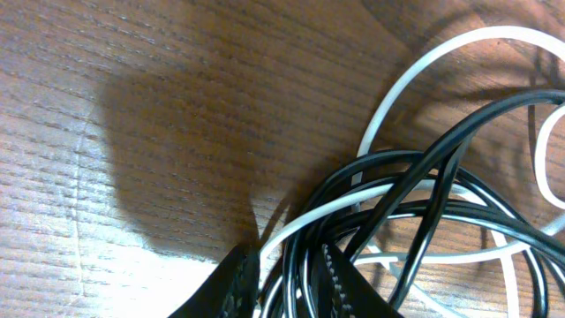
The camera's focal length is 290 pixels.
what is distance between the spot at (500, 148) and the spot at (34, 130)
Answer in inches. Return JSON.
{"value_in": 5.9}
What distance separates the spot at (216, 87) from the camera in inches? Return JSON.
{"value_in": 3.0}
Distance from the spot at (206, 42) to the spot at (229, 280) in inches? Return JSON.
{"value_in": 2.3}
